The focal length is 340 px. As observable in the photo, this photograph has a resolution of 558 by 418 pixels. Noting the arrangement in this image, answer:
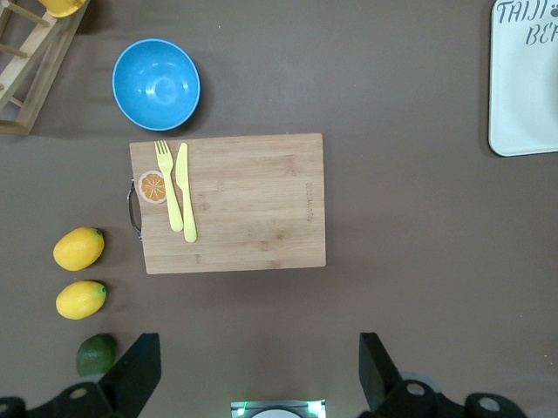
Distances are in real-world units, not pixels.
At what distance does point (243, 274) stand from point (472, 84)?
0.52 m

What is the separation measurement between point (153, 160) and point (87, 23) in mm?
239

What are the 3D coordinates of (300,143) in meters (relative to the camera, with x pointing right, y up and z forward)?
(0.031, 0.118, 0.573)

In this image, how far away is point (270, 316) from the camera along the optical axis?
0.65 metres

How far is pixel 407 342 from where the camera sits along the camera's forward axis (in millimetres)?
660

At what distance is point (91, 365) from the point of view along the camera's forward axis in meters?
0.60

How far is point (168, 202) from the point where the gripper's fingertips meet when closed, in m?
0.47

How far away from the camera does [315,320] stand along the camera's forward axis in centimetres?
64.9

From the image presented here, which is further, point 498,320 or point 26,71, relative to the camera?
point 498,320

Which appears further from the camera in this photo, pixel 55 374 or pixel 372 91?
pixel 55 374

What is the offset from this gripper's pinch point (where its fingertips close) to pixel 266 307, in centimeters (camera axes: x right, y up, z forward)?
(-1.9, -11.9, 47.8)

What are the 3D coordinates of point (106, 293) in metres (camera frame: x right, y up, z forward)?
(-0.331, -0.152, 0.634)

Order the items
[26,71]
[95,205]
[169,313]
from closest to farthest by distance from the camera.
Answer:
[26,71] → [95,205] → [169,313]

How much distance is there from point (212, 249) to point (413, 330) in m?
0.42

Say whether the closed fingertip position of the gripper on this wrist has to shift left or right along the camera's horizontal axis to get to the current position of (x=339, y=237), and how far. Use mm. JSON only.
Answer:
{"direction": "right", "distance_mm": 115}

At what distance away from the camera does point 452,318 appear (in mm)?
650

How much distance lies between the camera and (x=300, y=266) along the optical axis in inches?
24.21

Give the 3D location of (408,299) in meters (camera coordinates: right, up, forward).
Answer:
(0.241, -0.165, 0.641)

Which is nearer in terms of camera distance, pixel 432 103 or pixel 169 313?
pixel 432 103

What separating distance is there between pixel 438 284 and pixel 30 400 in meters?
0.84

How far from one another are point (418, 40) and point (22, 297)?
33.35 inches

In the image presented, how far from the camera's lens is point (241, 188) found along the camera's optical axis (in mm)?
587

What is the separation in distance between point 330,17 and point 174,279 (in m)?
0.53

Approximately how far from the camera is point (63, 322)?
2.119 feet

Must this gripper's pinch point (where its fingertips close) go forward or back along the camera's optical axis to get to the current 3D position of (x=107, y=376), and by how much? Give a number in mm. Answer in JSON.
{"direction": "back", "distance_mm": 48}

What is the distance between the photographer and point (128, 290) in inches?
24.94

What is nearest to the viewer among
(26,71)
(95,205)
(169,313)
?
(26,71)
